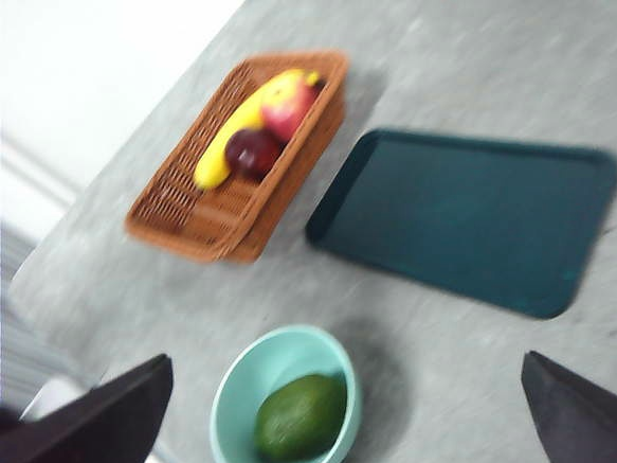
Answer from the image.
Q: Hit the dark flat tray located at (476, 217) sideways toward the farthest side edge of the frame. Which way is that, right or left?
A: left
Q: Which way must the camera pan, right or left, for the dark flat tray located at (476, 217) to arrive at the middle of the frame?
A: right
